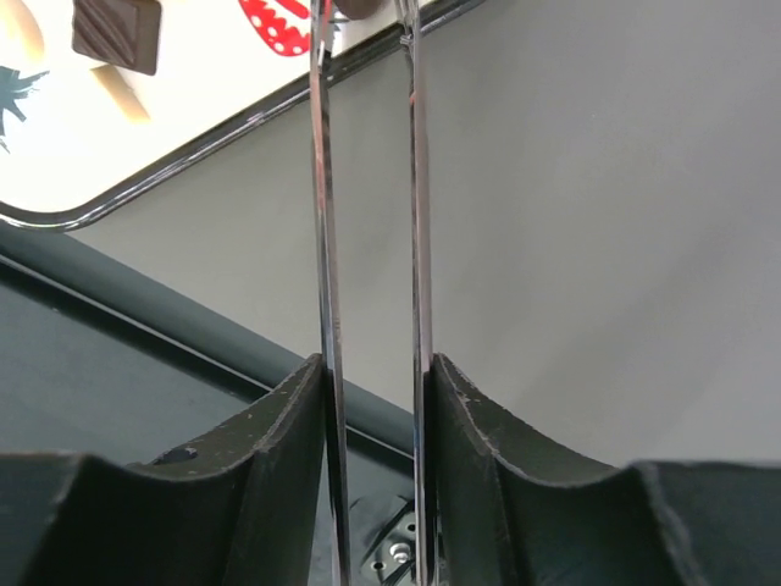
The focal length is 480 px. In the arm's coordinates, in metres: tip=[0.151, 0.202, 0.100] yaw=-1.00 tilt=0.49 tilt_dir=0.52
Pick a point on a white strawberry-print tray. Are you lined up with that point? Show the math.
White strawberry-print tray: at (232, 54)
Spot straight below the gripper: (375, 269)
Offset right in the picture ≈ -0.057 m
Offset up in the picture ≈ 0.092 m
Picture right, in the arm's axes = (cos(yaw), sin(yaw)) = (cos(-1.00), sin(-1.00)) = (0.540, -0.841)
Picture up, in the arm's axes = (-sin(yaw), cos(yaw)) = (0.841, 0.540)
Move = offset right × picture right + offset up × picture up = -0.057 × (0.540, -0.841) + 0.092 × (0.841, 0.540) = (0.047, 0.098) m
Target = tip + move = (0.151, 0.202) + (0.047, 0.098) = (0.198, 0.300) m
Length of the move = √(0.047² + 0.098²) = 0.109 m
Lined up (within 0.02 m)? 0.109 ≥ 0.02, so no
